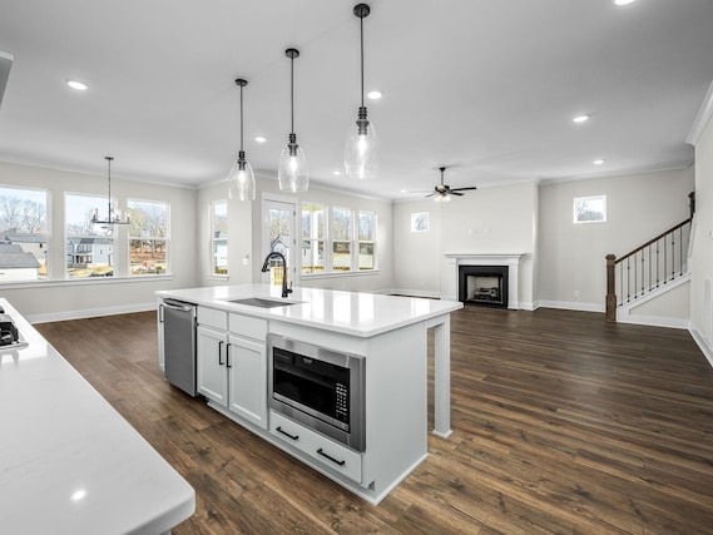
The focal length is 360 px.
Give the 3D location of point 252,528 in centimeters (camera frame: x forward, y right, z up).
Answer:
(161, -47, -116)

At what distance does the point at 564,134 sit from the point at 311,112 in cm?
332

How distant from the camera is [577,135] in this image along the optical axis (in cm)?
485

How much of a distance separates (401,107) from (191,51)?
2063mm

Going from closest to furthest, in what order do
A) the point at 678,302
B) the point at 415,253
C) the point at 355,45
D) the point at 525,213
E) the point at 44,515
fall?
the point at 44,515
the point at 355,45
the point at 678,302
the point at 525,213
the point at 415,253

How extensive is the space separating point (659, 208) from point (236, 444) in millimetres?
7833

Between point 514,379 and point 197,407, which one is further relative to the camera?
point 514,379

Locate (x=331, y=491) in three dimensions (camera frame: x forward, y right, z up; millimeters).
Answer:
(1859, -131, -1150)

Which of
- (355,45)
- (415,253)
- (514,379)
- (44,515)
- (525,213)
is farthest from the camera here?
(415,253)

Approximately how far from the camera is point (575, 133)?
15.6 ft

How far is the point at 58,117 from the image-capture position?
13.2ft

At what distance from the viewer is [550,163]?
20.5ft

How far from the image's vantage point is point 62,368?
3.54ft

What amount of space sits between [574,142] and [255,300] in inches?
191

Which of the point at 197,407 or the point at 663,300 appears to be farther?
the point at 663,300

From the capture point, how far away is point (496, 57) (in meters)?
2.91

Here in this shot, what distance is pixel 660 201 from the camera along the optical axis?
21.6 ft

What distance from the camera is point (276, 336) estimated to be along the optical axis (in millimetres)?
2158

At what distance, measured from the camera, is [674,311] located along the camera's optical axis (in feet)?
18.8

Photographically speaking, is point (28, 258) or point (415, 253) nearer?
point (28, 258)

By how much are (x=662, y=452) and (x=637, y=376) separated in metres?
1.59

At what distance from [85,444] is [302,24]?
267 cm

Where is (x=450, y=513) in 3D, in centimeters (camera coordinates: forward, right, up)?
(172, 44, -116)
